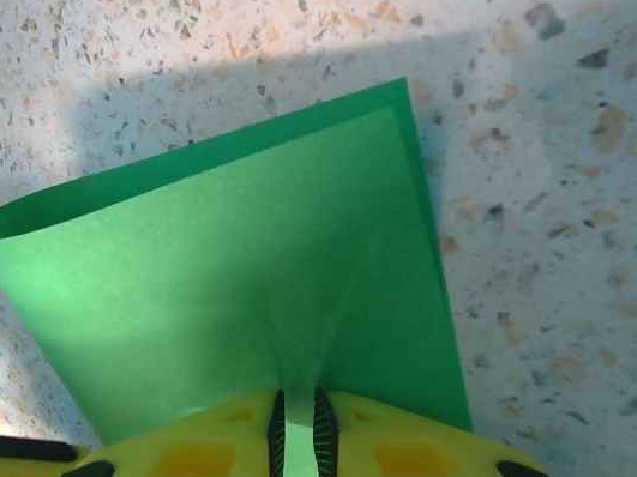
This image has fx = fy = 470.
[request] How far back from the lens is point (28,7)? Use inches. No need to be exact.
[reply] 4
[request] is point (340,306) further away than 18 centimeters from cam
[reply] no
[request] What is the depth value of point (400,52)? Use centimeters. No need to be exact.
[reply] 7
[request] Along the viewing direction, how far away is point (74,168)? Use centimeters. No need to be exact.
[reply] 11
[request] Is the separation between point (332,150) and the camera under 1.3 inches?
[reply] no
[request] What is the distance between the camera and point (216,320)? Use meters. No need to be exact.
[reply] 0.09
